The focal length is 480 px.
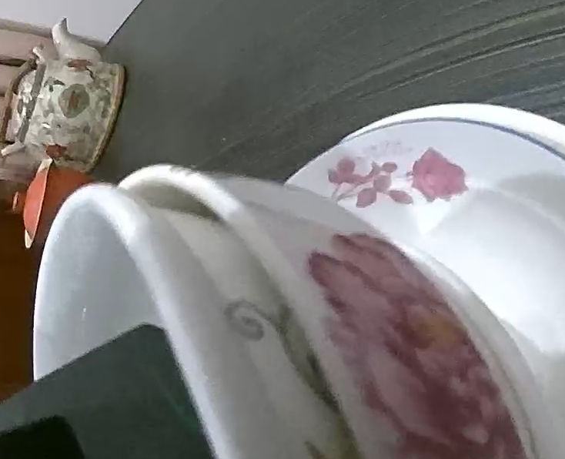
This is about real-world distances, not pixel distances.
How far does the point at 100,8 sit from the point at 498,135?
1.038 meters

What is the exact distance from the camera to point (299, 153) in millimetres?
238

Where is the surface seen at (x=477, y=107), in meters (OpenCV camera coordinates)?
(0.054, -0.038, 0.126)

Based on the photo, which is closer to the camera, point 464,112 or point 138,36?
point 464,112

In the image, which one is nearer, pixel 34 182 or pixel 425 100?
pixel 425 100

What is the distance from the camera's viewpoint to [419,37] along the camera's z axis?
0.640ft

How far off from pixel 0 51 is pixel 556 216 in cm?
113.1

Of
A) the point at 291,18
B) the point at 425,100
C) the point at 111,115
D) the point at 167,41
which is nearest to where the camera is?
the point at 425,100

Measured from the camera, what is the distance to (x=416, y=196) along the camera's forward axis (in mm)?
151

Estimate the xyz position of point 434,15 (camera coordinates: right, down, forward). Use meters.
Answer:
(0.063, -0.100, 0.191)

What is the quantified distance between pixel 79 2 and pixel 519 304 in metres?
1.063

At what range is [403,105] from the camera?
19.4 centimetres

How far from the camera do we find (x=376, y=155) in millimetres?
156

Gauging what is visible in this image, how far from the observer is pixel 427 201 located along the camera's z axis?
0.149 m

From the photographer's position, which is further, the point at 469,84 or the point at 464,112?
the point at 469,84

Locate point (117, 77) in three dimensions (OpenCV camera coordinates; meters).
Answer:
(-0.188, -0.182, 0.505)

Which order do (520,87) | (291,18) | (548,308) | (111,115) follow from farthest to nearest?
1. (111,115)
2. (291,18)
3. (520,87)
4. (548,308)

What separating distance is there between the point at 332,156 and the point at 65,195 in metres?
0.351

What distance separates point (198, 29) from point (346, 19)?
0.191 m

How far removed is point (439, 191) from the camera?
0.475 ft

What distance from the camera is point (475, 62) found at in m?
0.171

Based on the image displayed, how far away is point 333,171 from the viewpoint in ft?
0.548

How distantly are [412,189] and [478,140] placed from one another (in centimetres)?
3.1
